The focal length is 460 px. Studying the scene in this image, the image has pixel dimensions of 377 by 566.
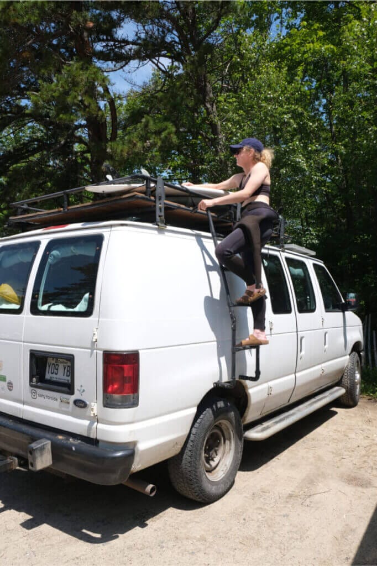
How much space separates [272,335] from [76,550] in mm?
2444

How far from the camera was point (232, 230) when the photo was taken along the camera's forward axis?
4184 millimetres

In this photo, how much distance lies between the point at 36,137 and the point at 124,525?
11.6 meters

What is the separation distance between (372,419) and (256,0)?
49.9ft

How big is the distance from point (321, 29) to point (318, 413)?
49.7 feet

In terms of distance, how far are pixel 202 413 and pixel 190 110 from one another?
9.61m

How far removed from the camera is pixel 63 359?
3227 mm

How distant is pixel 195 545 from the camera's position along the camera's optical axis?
317 centimetres

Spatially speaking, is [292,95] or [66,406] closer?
[66,406]

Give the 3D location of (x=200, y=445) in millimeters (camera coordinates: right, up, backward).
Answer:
(90, -1228, -3500)

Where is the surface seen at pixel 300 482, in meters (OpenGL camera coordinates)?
(1.02, -1.83, -4.25)

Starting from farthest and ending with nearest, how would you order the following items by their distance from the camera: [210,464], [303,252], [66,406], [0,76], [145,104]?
1. [145,104]
2. [0,76]
3. [303,252]
4. [210,464]
5. [66,406]

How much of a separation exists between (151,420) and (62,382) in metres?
0.68

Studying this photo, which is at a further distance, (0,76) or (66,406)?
(0,76)

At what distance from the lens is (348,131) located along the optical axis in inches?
411

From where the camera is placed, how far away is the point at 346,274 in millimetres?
11547

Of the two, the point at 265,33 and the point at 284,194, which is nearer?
the point at 284,194

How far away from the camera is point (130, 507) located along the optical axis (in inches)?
146

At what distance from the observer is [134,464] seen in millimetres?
2986

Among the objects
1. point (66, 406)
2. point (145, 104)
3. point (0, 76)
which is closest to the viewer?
point (66, 406)

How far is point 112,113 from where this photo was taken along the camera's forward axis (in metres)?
10.8

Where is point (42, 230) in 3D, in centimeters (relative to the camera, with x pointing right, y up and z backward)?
(-118, 42, -376)

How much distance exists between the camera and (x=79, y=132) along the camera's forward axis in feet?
37.7
